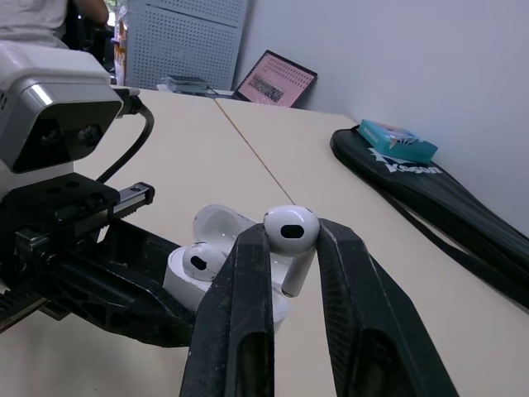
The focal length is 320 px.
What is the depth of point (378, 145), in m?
0.648
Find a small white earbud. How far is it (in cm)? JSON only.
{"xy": [202, 260], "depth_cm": 12.1}
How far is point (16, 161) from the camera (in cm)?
11.7
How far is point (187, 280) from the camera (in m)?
0.119
